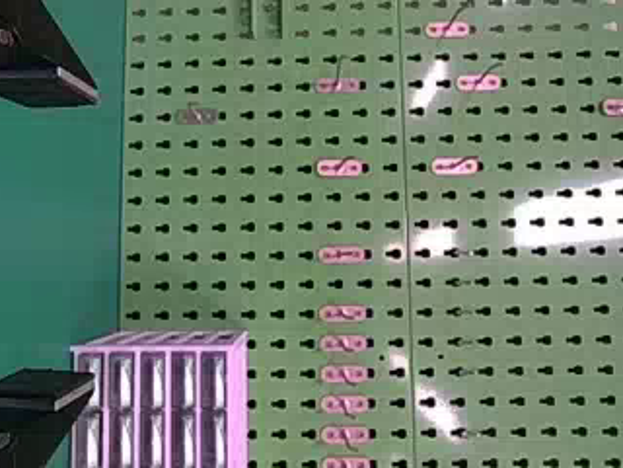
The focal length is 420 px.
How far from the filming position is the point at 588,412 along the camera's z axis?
2.351ft

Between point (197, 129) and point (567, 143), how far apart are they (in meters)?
0.65

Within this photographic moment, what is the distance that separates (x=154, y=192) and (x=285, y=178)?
0.23 metres

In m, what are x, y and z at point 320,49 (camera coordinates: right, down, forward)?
(0.015, -0.329, 0.754)

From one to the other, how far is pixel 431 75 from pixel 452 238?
0.29m

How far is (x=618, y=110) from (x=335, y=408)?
71.0 cm

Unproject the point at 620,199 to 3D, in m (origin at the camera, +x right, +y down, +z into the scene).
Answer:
(0.529, -0.058, 0.749)

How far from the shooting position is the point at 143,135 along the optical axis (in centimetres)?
72.9

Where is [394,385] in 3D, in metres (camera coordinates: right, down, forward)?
(0.137, 0.253, 0.709)

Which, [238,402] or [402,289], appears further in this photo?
[402,289]

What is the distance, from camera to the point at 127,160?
72.4 cm

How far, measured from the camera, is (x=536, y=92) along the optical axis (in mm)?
760

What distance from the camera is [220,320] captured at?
70.6cm

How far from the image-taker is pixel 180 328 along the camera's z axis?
0.70 m

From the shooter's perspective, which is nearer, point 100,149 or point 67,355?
point 67,355

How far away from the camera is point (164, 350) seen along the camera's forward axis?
1.806 ft

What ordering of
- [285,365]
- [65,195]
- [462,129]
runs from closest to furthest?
[65,195] < [285,365] < [462,129]

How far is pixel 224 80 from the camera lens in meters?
0.74

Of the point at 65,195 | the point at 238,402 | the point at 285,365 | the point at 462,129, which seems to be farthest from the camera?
the point at 462,129

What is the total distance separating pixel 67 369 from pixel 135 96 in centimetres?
47.0

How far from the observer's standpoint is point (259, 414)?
0.70 m

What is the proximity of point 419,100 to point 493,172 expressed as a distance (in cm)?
17.9
